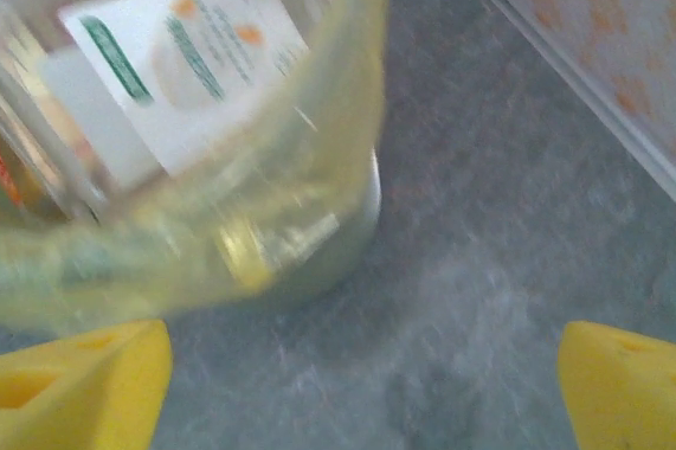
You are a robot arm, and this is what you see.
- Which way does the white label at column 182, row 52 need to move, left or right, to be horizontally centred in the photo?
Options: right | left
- right
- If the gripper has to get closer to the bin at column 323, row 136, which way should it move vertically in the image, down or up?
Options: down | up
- up
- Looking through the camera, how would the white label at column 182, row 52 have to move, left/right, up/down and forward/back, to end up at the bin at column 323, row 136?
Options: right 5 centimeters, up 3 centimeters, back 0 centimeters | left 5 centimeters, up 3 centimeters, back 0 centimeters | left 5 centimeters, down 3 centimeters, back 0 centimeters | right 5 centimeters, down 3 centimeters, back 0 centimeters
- right 5 centimeters, down 3 centimeters, back 0 centimeters
